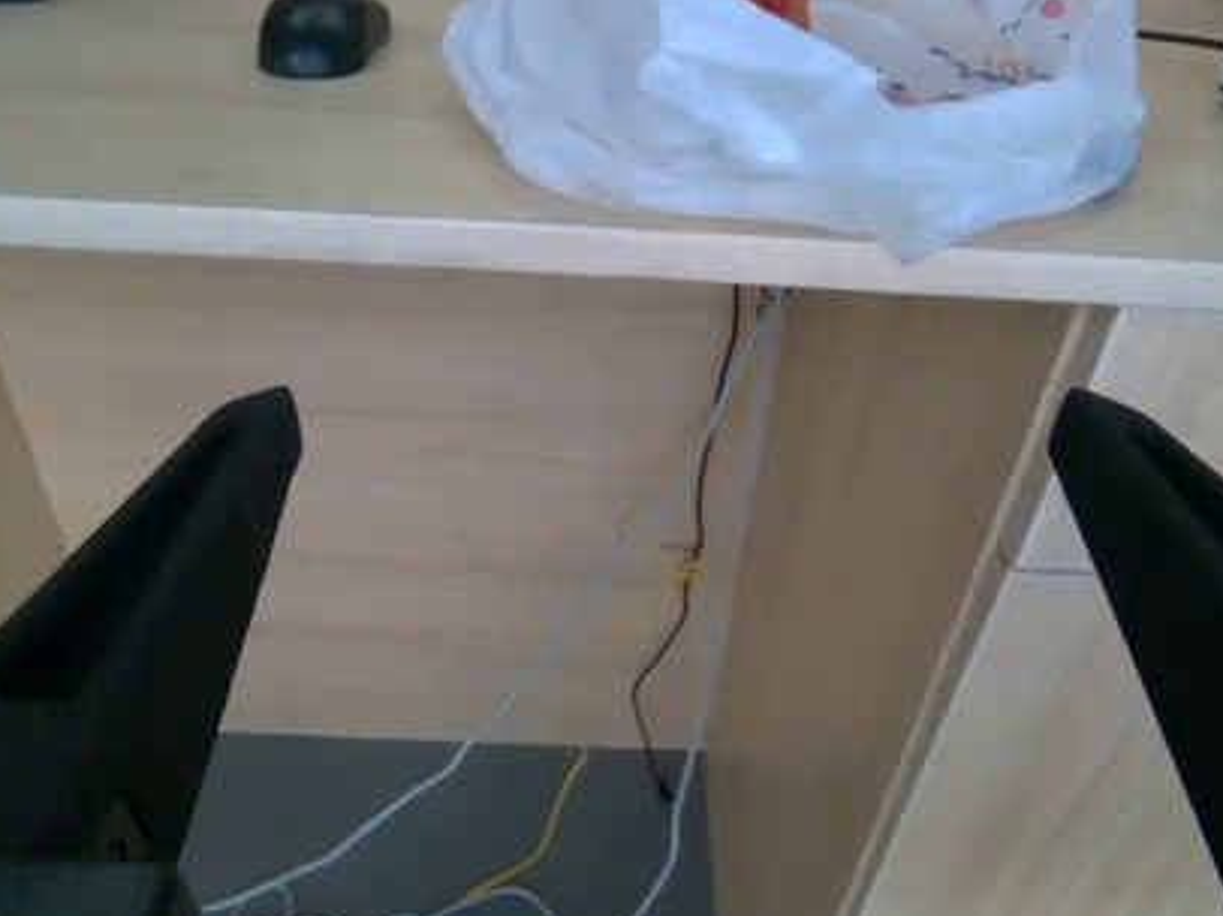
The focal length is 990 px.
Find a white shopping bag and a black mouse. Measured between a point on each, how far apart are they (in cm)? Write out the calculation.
White shopping bag: pixel (983, 58), depth ≈ 50.2 cm
Black mouse: pixel (326, 22), depth ≈ 46.9 cm
Difference across the image ≈ 32.8 cm
Depth difference = 50.2 − 46.9 = 3.3 cm
Total distance = √(difference across the image² + depth difference²) = √(32.8² + 3.3²) = 33.0 cm
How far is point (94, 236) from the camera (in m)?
0.340
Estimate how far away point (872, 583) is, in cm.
62.7
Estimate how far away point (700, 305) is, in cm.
90.2
